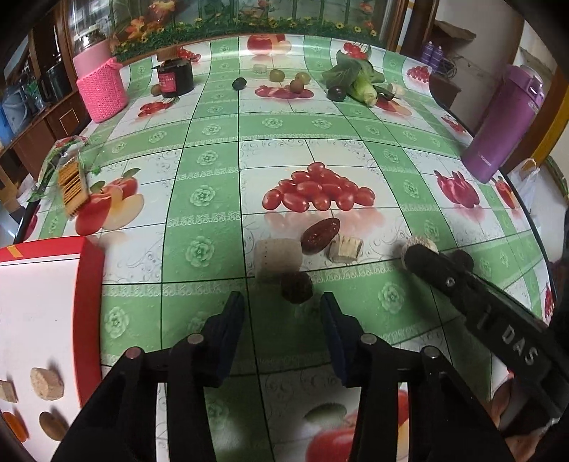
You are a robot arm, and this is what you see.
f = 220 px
Query: Name the side of the dark jar where the dark round fruit at (x=296, y=287) is, left or right.
Result: right
Query: First claim: the dark jar is not nearer the camera than the pale chunk. Second claim: the pale chunk is not nearer the camera than the dark jar. Which is mistaken, the second claim or the first claim?
Result: the second claim
Query: Suppose the picture is rotated 270 degrees clockwise. Is the dark jar then in the top or bottom half?
Result: bottom
Query: If the dark jar were picked up and set down right beside the dark round fruit at (x=296, y=287), would it have moved mostly toward the camera or away from the camera?
Result: toward the camera
